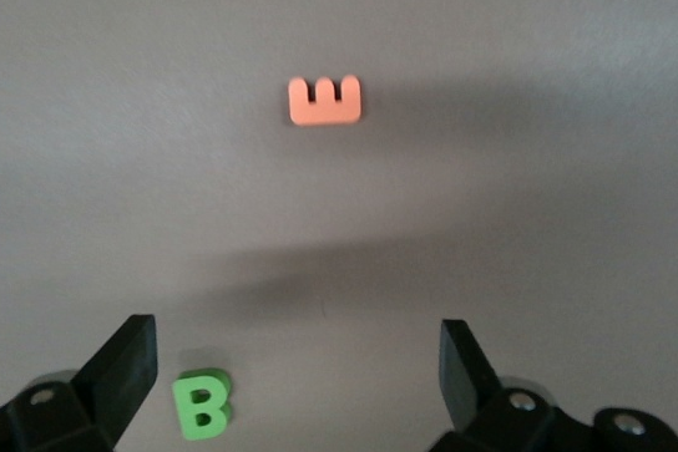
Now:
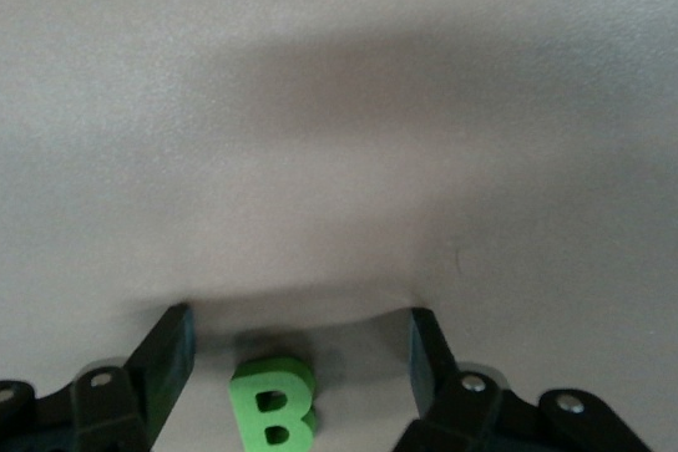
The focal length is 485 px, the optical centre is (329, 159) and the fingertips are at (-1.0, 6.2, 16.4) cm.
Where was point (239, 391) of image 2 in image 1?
[180, 389]
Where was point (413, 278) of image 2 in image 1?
[296, 318]
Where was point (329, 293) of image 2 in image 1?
[242, 326]
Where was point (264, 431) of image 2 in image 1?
[195, 416]
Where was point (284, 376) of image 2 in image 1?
[210, 379]
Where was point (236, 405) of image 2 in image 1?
[177, 398]
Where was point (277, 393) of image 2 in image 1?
[204, 391]
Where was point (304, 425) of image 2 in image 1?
[221, 413]
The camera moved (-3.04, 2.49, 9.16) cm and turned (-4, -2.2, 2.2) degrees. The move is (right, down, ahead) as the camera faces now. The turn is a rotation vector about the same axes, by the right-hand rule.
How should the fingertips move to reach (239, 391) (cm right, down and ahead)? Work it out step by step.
Match in image 1: (180, 389)
Lens distortion: small
Without the rotation = (180, 389) rotated by (4, 2.2, -2.2) degrees = (212, 352)
Shift in y = 352 - 391 = -39 px
Pixels from centre = 352 - 159 = 193 px
Depth = (focal length * move down - pixels from centre * move ahead) / shift = (485 * 2.49 - 193 * 9.16) / (-39) = (1207.65 - 1767.88) / (-39) = -560.23 / (-39) = 14.4 cm
Right of the camera = (x - centre x) * depth / focal length = (239 - 329) * 14.4 / 485 = -2.7 cm
Down from the camera = (y - centre y) * depth / focal length = (391 - 159) * 14.4 / 485 = 6.9 cm
Offset = (right, down, depth) - fingertips = (-2.7, 6.9, 14.4) - (-1.0, 6.2, 16.4) = (-1.7, 0.7, -2.0) cm
Between the fingers? yes
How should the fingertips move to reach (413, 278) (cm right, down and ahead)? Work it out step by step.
Match in image 1: (296, 318)
Lens distortion: small
Without the rotation = (296, 318) rotated by (4, 2.2, -2.2) degrees = (320, 282)
Shift in x = 320 - 413 = -93 px
Pixels from centre = 320 - 329 = -9 px
Depth = (focal length * move right - pixels from centre * move ahead) / shift = (485 * (-3.04) - (-9) * 9.16) / (-93) = (-1474.4 - (-82.44)) / (-93) = -1391.96 / (-93) = 15.0 cm
Right of the camera = (x - centre x) * depth / focal length = (413 - 329) * 15.0 / 485 = 2.6 cm
Down from the camera = (y - centre y) * depth / focal length = (278 - 159) * 15.0 / 485 = 3.7 cm
Offset = (right, down, depth) - fingertips = (2.6, 3.7, 15.0) - (-1.0, 6.2, 16.4) = (3.6, -2.5, -1.4) cm
Between the fingers? no
